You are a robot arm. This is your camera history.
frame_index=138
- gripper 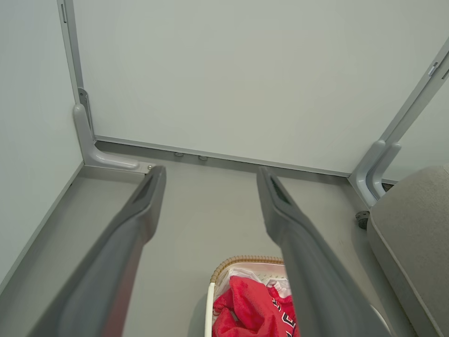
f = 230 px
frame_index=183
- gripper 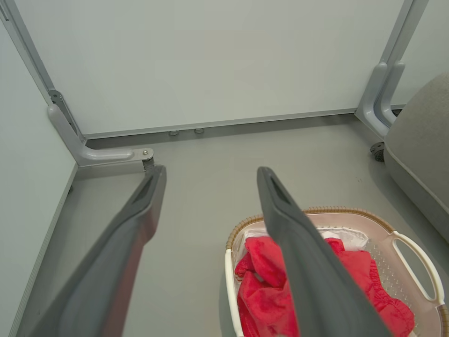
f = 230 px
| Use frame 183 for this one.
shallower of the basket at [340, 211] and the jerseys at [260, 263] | The jerseys |
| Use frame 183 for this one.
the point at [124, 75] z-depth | 57.5 cm |
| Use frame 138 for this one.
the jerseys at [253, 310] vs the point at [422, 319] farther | The point at [422, 319] |
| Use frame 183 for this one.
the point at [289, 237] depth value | 7.7 cm |
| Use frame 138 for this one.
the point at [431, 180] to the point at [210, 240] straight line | 53.2 cm |
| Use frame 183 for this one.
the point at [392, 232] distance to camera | 40.0 cm |
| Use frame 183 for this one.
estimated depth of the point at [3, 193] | 33.6 cm |
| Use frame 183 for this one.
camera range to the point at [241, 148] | 76.4 cm |
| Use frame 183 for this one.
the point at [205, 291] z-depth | 46.4 cm |
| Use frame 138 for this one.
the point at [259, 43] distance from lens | 56.7 cm |
